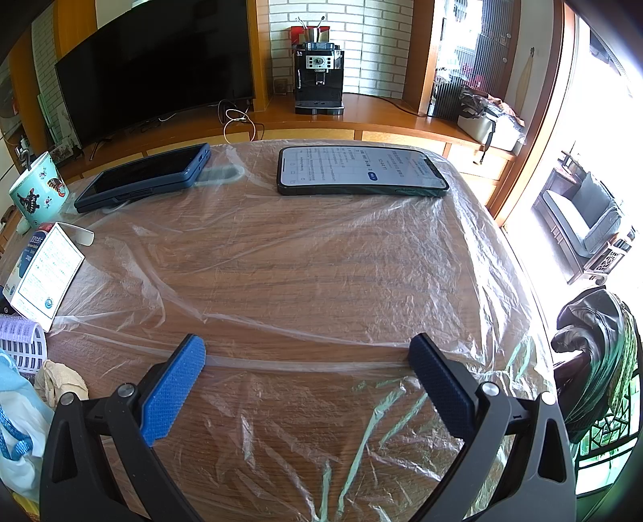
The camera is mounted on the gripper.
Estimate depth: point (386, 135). Depth: 97.7 cm.
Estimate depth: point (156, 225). Depth: 16.1 cm.
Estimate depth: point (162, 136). Depth: 94.5 cm.
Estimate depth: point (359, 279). Depth: 13.4 cm.
